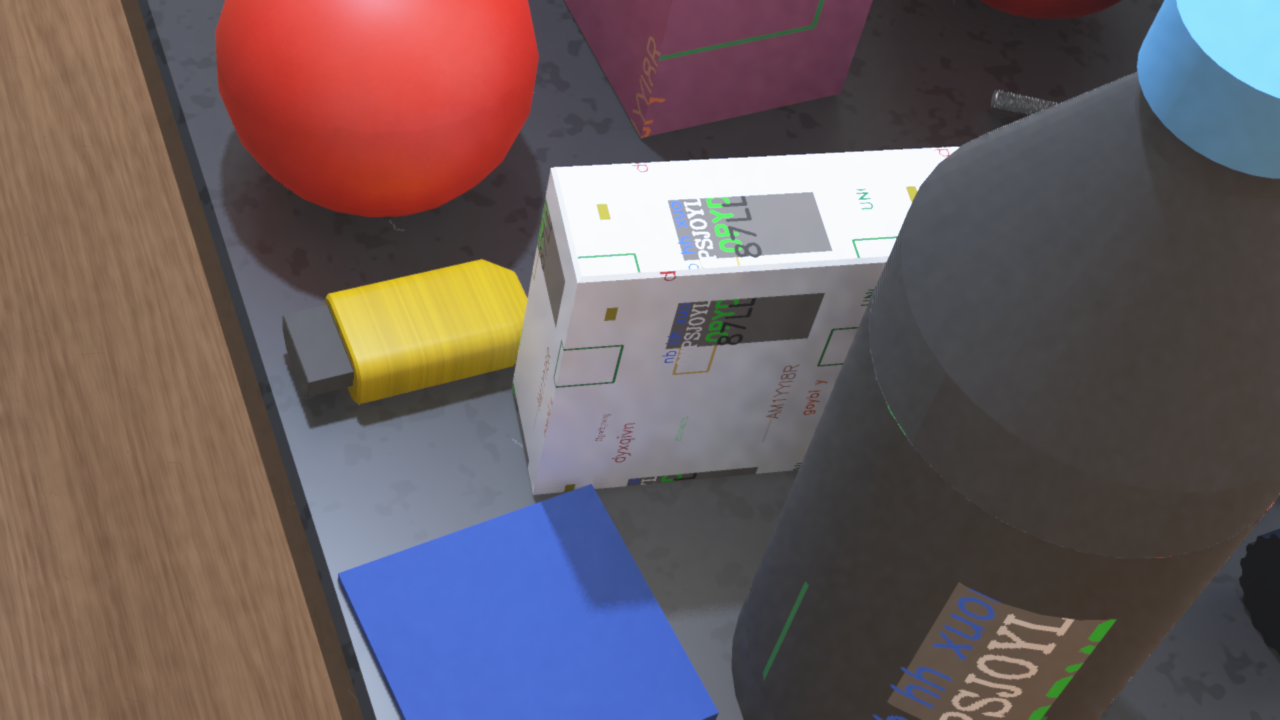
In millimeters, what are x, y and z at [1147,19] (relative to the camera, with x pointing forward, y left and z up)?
(513, -139, 93)

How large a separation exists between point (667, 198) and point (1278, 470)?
0.13 meters

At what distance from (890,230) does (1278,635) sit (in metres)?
0.13

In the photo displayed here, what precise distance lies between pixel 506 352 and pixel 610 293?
68 mm

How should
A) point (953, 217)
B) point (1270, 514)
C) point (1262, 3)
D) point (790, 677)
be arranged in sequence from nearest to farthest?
point (1262, 3), point (953, 217), point (790, 677), point (1270, 514)

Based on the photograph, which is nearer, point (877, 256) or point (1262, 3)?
point (1262, 3)

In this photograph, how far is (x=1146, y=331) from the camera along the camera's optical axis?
25.0 cm

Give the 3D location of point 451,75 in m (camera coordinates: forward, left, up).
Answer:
(0.386, 0.039, 0.059)

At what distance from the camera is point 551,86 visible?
46.3cm

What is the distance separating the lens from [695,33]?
43.2 centimetres

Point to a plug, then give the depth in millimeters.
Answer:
[408, 332], 394 millimeters

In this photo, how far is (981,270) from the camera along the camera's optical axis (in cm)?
26.2

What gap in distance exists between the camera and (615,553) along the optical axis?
0.38 meters

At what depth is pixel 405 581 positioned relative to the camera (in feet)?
1.22

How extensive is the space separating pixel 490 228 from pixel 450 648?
11.0cm

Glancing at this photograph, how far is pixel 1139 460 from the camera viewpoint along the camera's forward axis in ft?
0.84

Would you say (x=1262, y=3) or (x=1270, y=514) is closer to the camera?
(x=1262, y=3)

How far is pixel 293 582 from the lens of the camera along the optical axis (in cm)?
116.4
